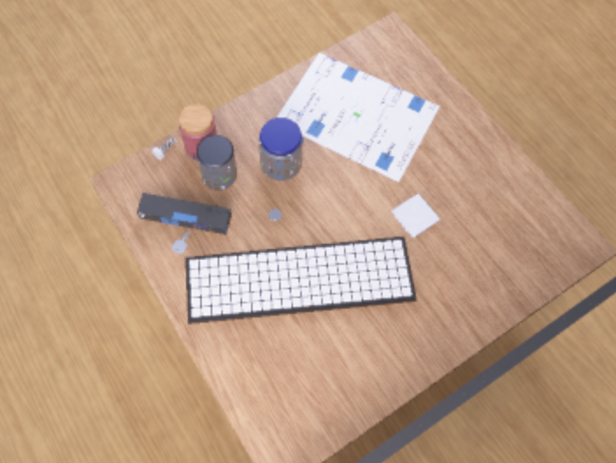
the surface at (300, 107) camera distance ... 150 centimetres
depth of the jar at (281, 148) ... 132 centimetres
the can at (216, 162) ↔ the surface at (300, 107) distance ... 28 centimetres
the box at (185, 213) z-depth ... 136 centimetres
